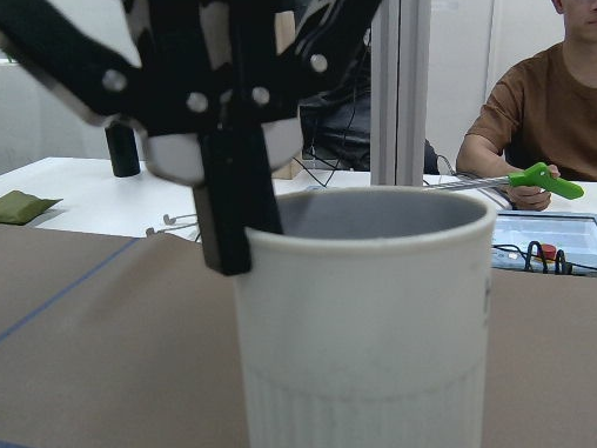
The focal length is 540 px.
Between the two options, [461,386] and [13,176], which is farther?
[13,176]

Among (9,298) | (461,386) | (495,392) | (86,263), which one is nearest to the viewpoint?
(461,386)

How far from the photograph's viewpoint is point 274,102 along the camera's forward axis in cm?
18.4

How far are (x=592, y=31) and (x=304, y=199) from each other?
1306 millimetres

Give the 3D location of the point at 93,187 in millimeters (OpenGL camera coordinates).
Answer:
(-518, 92, -1411)

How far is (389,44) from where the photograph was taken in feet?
1.93

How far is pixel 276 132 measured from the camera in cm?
19.1

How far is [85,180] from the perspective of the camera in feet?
4.82

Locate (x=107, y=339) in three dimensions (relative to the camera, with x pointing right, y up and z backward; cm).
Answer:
(-20.5, -12.4, -59.2)

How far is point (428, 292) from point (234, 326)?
45.0 cm

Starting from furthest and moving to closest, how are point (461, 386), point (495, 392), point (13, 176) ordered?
1. point (13, 176)
2. point (495, 392)
3. point (461, 386)

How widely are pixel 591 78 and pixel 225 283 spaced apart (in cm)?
114.9

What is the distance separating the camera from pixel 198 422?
1.533ft

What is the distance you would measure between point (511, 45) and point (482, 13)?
0.18 meters

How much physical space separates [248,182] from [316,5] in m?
0.07

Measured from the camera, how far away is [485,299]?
0.639 feet

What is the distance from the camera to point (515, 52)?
2304mm

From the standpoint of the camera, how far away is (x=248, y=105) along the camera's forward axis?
18.0cm

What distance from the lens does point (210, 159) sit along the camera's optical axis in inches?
7.06

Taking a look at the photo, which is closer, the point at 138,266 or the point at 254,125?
the point at 254,125

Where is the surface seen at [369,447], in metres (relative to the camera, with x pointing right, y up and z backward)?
(0.025, -0.078, -0.187)

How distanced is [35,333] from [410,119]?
0.48 m

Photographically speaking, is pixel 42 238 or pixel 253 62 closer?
pixel 253 62
